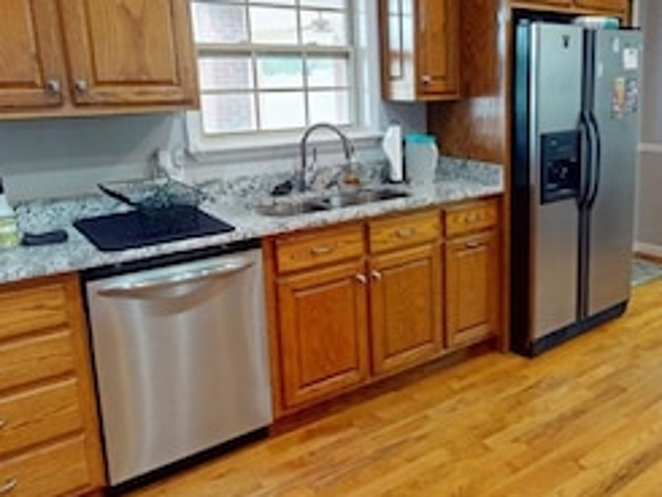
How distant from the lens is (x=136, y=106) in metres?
2.47

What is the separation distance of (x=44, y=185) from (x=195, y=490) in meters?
1.24

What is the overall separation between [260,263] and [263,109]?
0.95 meters

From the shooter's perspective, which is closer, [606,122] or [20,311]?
[20,311]

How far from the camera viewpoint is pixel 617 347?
3.19m

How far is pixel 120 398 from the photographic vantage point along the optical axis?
7.92 feet

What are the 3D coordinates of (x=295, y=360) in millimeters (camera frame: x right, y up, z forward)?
(-96, -430, 2726)

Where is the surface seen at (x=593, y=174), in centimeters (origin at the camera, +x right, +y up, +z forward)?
(133, 37, 308)

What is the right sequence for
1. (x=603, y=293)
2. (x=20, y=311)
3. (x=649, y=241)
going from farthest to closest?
(x=649, y=241), (x=603, y=293), (x=20, y=311)

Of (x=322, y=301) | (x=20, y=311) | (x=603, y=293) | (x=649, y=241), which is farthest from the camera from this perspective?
(x=649, y=241)

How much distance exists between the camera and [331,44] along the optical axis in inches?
128

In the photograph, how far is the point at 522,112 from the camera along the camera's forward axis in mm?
2899

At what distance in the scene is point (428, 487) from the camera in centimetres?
235

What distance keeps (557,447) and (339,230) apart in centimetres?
120

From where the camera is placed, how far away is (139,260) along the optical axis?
2318 millimetres

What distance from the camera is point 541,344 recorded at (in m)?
3.22

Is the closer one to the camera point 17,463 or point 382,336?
point 17,463

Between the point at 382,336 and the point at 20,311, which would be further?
the point at 382,336

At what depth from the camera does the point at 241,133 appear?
3.13 metres

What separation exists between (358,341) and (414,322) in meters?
0.30

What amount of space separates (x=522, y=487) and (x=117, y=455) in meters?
1.36

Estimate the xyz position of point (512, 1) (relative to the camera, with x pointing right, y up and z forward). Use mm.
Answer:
(832, 1129, 2806)

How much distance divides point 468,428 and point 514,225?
101 centimetres
